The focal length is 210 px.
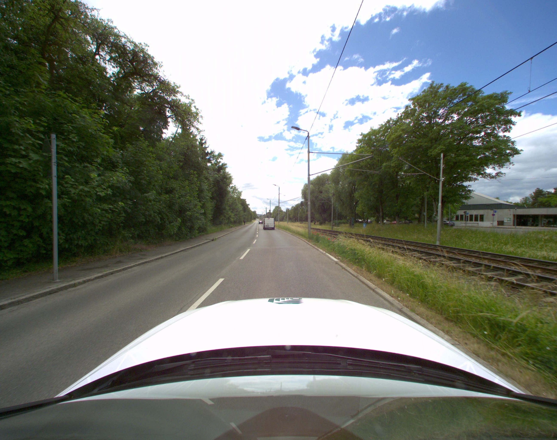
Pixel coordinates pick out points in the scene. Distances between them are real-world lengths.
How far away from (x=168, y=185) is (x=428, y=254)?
677 inches

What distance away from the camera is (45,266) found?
634 centimetres

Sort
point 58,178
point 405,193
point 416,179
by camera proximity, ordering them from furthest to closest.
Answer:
point 405,193
point 416,179
point 58,178

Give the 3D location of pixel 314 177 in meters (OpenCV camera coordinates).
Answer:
(11.20, -14.09, 72.36)

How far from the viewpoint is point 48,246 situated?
632 cm

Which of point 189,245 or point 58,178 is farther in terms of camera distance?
point 189,245

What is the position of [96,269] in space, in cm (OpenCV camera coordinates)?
(-567, 154, 636)

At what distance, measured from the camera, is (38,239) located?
6000mm

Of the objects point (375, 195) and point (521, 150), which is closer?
point (521, 150)

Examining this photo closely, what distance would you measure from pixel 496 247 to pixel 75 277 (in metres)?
23.0

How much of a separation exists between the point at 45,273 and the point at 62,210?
5.88 feet

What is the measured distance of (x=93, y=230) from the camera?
7.67 meters

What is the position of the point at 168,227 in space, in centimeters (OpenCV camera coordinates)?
(-683, 53, 1250)

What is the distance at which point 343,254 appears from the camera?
8.56 metres

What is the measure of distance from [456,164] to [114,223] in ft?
95.8

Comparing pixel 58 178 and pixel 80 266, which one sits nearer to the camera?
pixel 58 178

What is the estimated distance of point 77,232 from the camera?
706cm

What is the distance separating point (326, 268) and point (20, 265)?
8880 mm

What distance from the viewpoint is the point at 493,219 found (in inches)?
2094

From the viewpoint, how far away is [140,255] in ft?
29.9

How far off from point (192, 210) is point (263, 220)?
21905 mm

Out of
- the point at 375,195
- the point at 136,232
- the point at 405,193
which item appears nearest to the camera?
the point at 136,232

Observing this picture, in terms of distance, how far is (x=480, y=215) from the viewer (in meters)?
55.6
